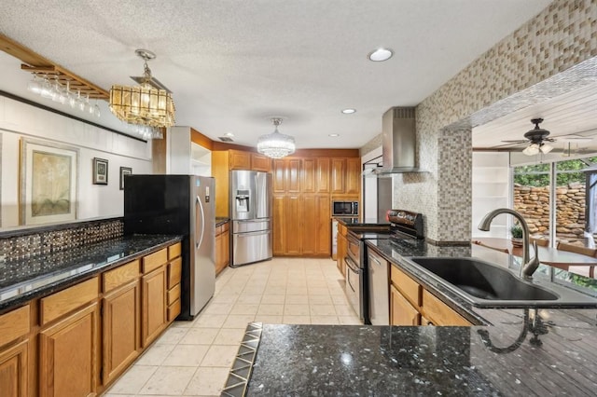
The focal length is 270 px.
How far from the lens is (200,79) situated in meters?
2.35

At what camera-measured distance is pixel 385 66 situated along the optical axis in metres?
2.10

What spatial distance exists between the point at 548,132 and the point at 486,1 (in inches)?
103

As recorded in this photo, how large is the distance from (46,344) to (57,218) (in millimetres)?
3014

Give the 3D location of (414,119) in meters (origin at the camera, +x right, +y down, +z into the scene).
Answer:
(1.29, -0.88, 3.05)

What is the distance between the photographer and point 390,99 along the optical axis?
2.83 metres

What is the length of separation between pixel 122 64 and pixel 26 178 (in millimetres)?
2223

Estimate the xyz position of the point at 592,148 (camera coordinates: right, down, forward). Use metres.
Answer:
(4.82, -0.82, 4.49)

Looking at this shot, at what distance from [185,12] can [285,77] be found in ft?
3.25

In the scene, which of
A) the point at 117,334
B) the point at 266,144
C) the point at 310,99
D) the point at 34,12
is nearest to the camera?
the point at 34,12

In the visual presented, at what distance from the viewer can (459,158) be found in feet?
8.43

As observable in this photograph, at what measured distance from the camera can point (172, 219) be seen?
2.89 metres

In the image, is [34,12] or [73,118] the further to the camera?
[73,118]

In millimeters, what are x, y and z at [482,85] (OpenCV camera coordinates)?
(1301, -800, 1935)

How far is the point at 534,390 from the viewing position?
22.5 inches

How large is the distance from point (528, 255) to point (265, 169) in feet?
15.1

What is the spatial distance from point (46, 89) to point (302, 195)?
14.2ft

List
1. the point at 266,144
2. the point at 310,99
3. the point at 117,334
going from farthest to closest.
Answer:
the point at 266,144 > the point at 310,99 > the point at 117,334

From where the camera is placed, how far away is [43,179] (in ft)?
11.0

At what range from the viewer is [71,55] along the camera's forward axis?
77.0 inches

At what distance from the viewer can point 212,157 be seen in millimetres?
5086

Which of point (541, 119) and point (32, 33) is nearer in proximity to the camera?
point (32, 33)

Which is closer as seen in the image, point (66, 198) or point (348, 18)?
point (348, 18)
